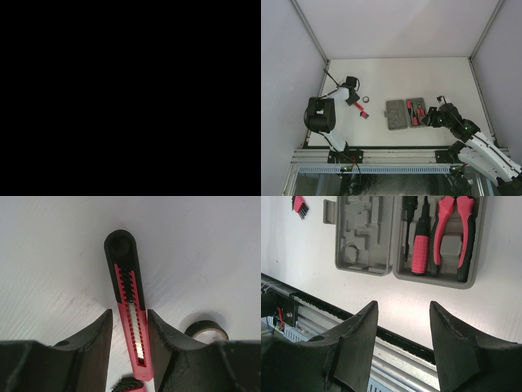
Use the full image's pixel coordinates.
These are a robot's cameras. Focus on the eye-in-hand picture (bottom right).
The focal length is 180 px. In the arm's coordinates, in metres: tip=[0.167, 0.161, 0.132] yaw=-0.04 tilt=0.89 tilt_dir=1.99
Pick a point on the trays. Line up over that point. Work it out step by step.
Trays: pixel (363, 269)
Going straight down, the gripper lands at: (440, 287)
Offset right in the image ~ -0.139 m
Offset up in the image ~ 0.022 m
Image right, in the arm's axes = (cos(yaw), sin(yaw)) = (cos(-0.04), sin(-0.04)) = (0.999, -0.040)
Image up, in the arm's axes = (-sin(yaw), cos(yaw)) = (0.040, 0.999)
Move = offset right * image right + offset up * image up = -0.139 * (0.999, -0.040) + 0.022 * (0.040, 0.999) = (-0.138, 0.028) m
Goal = tip + move = (0.167, 0.161) + (-0.138, 0.028) = (0.029, 0.189) m
Distance to move = sqrt((-0.138)**2 + 0.028**2) = 0.141 m
Lined up before the move (within 0.02 m)? 0.141 >= 0.02, so no
